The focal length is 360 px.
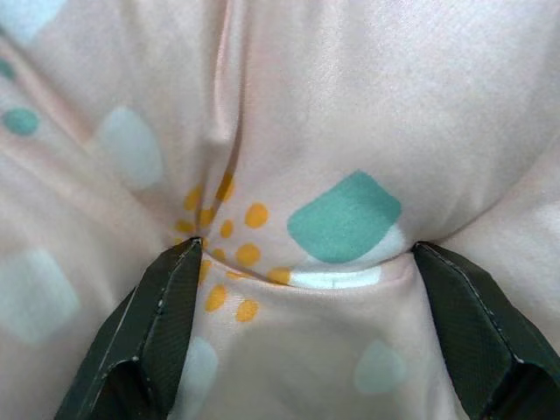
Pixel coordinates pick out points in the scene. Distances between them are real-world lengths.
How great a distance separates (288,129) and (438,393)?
0.079 m

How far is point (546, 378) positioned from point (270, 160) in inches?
2.81

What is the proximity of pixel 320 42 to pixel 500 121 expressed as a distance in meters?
0.046

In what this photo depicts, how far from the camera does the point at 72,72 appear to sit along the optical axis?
7.4 centimetres

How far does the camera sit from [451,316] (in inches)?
3.41

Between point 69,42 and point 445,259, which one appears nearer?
point 69,42

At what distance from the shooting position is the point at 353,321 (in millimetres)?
90

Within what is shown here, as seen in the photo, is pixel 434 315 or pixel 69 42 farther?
pixel 434 315

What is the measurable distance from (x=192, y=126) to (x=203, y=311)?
4.9 cm

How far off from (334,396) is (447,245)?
51mm

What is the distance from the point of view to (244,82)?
8.6 cm

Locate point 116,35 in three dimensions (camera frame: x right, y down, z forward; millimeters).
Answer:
(-34, -35, 72)

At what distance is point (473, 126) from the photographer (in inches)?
3.20

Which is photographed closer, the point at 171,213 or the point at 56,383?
the point at 56,383

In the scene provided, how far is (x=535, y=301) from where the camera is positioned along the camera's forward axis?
9.1 centimetres

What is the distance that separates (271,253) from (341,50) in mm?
51

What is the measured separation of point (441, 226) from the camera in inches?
3.67

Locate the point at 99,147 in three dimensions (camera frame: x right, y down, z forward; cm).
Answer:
(-4.4, -1.4, 8.5)

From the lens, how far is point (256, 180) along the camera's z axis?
0.298 ft

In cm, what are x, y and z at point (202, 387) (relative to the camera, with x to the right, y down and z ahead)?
(-2.1, 4.8, 9.1)

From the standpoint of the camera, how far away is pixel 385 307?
92mm
